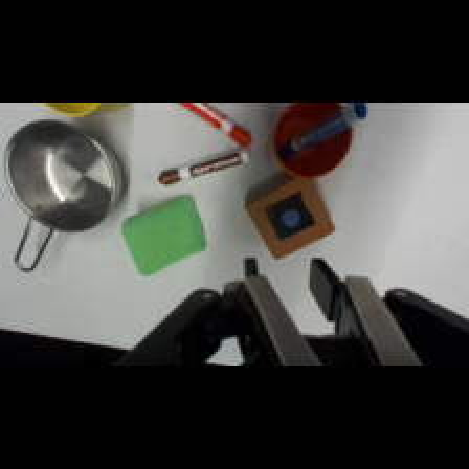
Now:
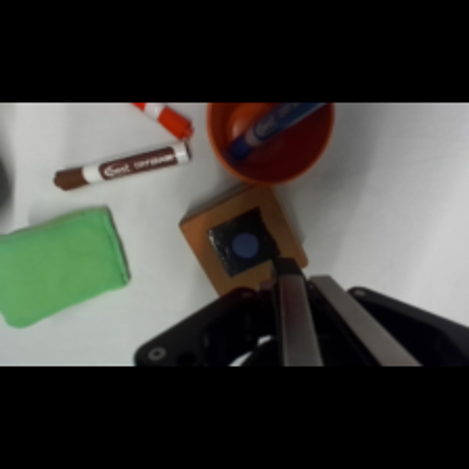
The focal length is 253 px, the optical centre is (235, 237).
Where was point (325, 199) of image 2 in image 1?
[347, 183]
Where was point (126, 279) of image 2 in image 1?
[204, 245]
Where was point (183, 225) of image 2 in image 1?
[248, 205]
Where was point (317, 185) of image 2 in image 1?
[340, 173]
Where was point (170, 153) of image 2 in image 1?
[237, 156]
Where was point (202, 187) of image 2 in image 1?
[257, 178]
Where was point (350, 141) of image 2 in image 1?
[366, 140]
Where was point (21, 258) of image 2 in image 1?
[146, 231]
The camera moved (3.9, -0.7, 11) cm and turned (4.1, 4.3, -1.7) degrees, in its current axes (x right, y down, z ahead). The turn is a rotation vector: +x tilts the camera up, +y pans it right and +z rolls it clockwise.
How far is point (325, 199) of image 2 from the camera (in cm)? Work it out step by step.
In image 1: (347, 183)
Lens distortion: small
With the camera's turn undone = (347, 183) rotated by (-4.1, -4.3, 1.7) degrees = (325, 206)
Shift in y = 206 − 199 = 7 px, too small to triangulate
Estimated depth ≈ 25.8 cm
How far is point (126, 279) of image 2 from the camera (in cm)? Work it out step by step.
In image 1: (204, 245)
Lens distortion: small
With the camera's turn undone = (204, 245) rotated by (-4.1, -4.3, 1.7) degrees = (184, 262)
Shift in x = 184 − 126 = 58 px
Pixels from centre = 184 − 235 = -51 px
Depth = (focal length × move right − pixels from centre × move ahead) / shift = (253 × 3.9 − (-51) × 11) / 58 = (986.7 − (-561)) / 58 = 1547.7 / 58 = 26.7 cm
